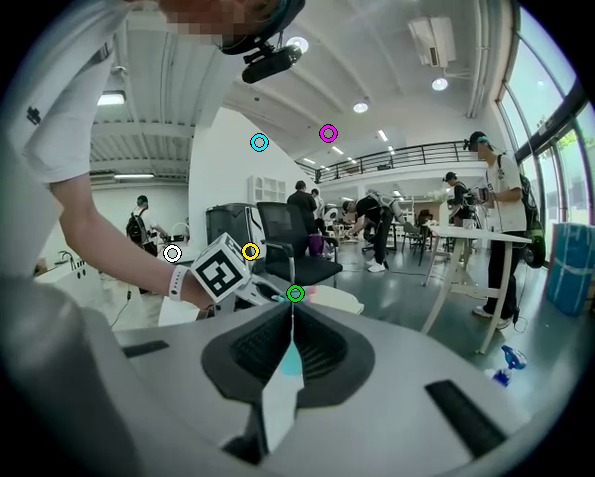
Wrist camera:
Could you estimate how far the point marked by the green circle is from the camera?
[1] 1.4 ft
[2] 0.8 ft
2
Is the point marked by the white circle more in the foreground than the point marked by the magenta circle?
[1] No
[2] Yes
2
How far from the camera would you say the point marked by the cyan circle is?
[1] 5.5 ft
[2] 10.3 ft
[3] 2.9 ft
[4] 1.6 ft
2
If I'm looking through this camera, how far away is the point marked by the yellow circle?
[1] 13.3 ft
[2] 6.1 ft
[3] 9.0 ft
2
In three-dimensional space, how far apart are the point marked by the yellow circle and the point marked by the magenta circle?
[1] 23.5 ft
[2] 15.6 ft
1
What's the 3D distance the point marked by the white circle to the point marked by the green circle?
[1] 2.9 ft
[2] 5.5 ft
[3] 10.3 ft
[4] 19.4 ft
2
